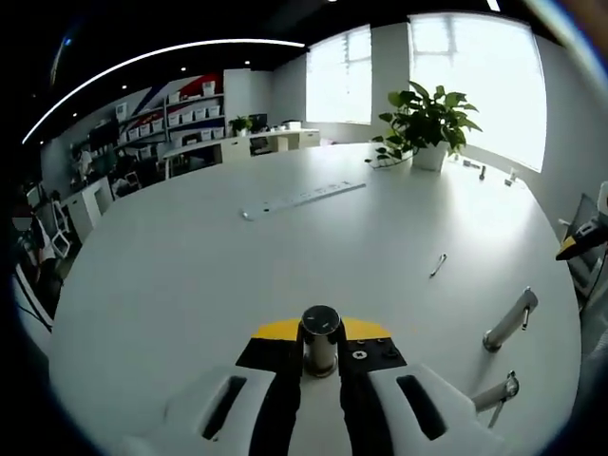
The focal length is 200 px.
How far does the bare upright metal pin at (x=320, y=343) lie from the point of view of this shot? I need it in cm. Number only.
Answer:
9.7
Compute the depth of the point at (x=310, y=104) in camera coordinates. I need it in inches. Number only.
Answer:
141.0
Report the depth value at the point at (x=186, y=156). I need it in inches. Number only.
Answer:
141.2
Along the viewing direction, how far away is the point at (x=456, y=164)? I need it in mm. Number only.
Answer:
907
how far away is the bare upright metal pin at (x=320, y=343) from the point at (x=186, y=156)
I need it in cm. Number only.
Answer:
487.0
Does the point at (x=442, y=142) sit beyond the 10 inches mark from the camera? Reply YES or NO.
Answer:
YES.
